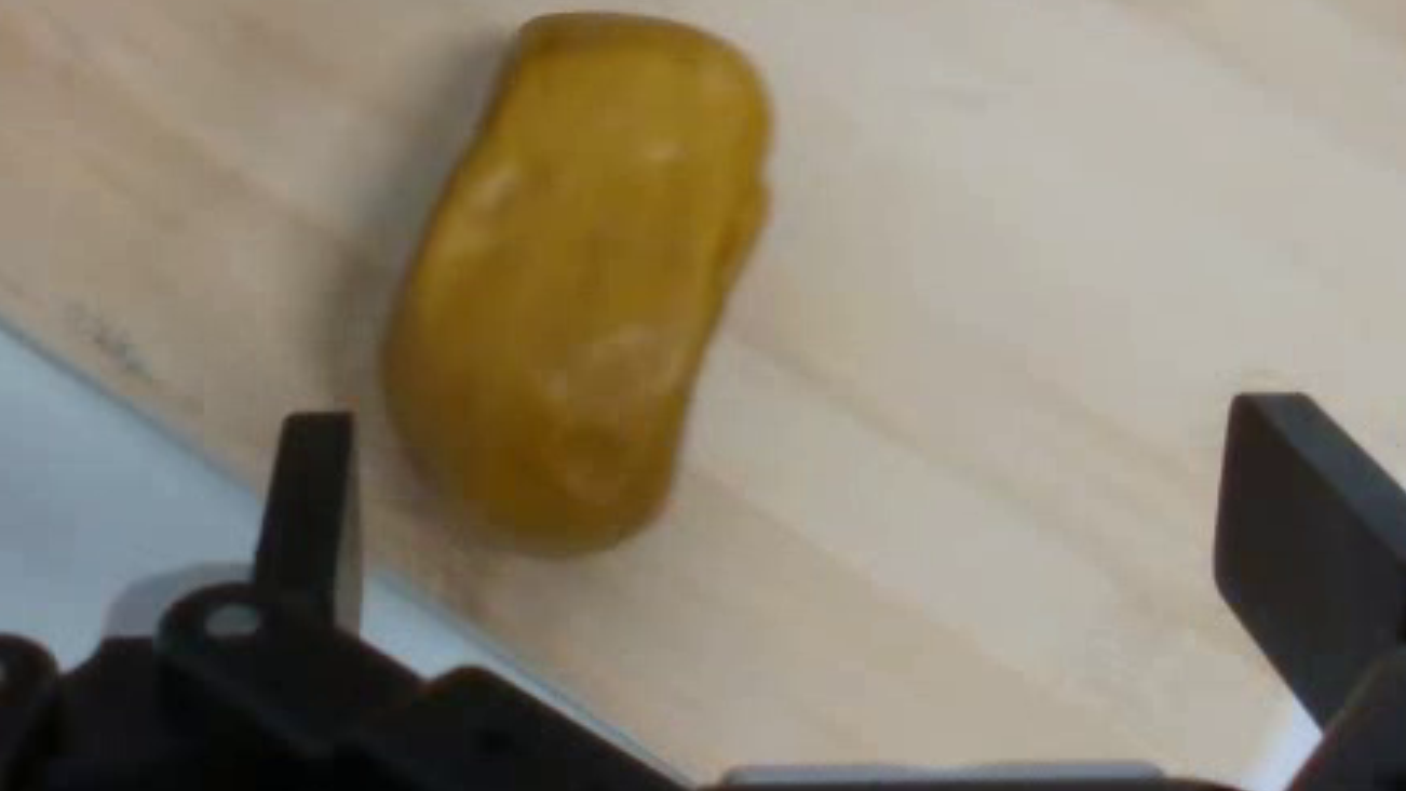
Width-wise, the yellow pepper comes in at 5 cm.
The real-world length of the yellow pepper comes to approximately 9 cm.
